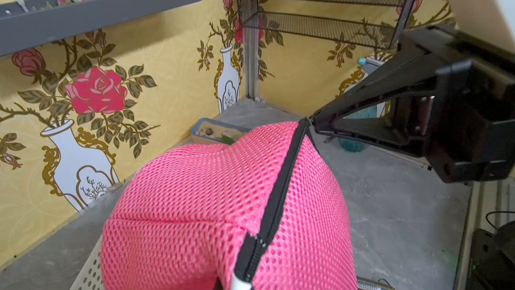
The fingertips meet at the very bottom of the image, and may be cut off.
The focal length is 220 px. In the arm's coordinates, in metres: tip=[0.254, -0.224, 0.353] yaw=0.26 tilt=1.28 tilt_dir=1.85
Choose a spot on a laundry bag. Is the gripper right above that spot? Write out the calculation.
Laundry bag: at (199, 204)
Where the gripper would land: (229, 288)
Gap right in the picture ≈ -0.016 m
Gap up in the picture ≈ 0.037 m
Picture right, in the arm's axes = (cos(yaw), sin(yaw)) = (cos(0.26), sin(0.26)) = (0.966, 0.257)
Picture up, in the arm's axes = (-sin(yaw), cos(yaw)) = (-0.257, 0.966)
Move = gap right × picture right + gap up × picture up = -0.016 × (0.966, 0.257) + 0.037 × (-0.257, 0.966) = (-0.025, 0.032) m
New position = tip + move = (0.254, -0.224) + (-0.025, 0.032) = (0.229, -0.192) m
Distance to move = √((-0.025)² + 0.032²) = 0.041 m
Lined up (within 0.02 m)? 0.041 ≥ 0.02, so no
